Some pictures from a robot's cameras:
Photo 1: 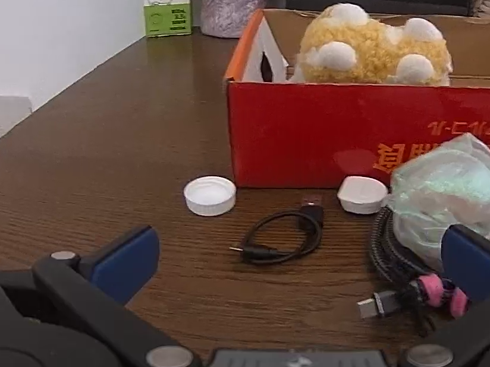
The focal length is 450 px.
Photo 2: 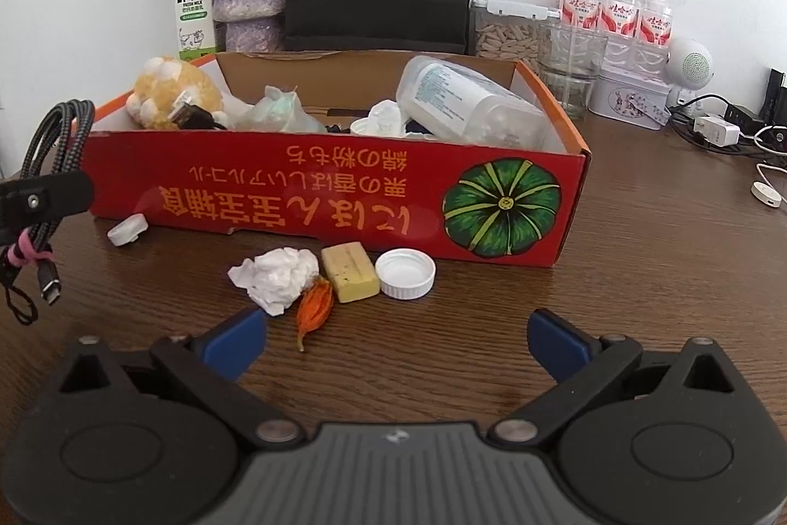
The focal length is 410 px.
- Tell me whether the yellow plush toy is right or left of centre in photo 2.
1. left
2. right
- 1
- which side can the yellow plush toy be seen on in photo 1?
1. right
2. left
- 1
